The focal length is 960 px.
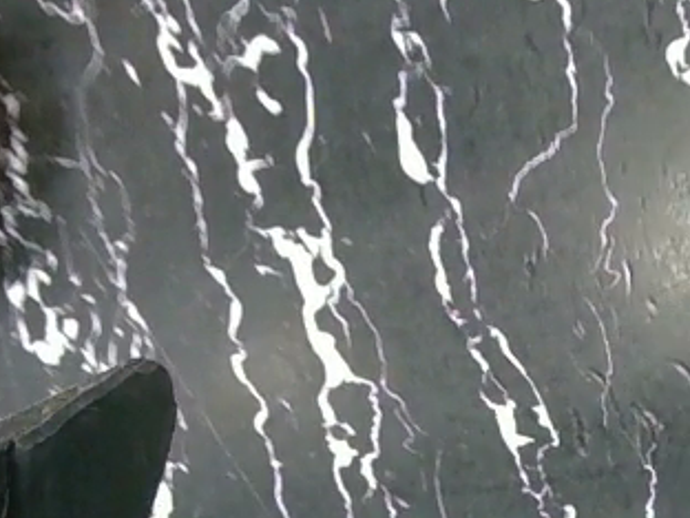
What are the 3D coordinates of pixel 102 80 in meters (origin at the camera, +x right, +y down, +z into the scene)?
(-0.096, -0.073, 0.413)

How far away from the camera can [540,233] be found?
1.017ft

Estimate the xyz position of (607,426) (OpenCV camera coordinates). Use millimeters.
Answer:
(83, 53, 295)

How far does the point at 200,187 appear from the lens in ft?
1.259

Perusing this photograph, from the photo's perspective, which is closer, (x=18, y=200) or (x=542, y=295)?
(x=542, y=295)

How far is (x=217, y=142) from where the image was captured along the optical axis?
0.380 metres

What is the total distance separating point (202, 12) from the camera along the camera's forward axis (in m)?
0.387

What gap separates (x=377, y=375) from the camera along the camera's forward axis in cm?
34.0

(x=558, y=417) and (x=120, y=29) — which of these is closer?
(x=558, y=417)

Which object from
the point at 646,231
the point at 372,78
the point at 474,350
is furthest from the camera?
the point at 372,78

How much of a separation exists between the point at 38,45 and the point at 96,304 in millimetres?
115

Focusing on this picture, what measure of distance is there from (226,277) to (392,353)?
0.076 metres

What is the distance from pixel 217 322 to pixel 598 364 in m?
0.150

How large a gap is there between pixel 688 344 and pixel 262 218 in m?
0.165

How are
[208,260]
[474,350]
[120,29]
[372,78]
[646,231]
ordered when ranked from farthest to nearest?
[120,29] > [208,260] > [372,78] > [474,350] > [646,231]

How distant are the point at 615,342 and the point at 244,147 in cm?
16.0

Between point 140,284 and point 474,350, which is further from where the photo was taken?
point 140,284

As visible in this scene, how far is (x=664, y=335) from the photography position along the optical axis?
0.287m

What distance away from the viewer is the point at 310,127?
0.359m

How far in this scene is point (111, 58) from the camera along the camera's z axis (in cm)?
41.0

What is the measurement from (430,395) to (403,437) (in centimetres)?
1.8

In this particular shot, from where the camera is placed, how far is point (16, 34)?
440 mm

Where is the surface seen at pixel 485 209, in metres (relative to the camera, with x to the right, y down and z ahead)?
(0.048, -0.017, 0.321)
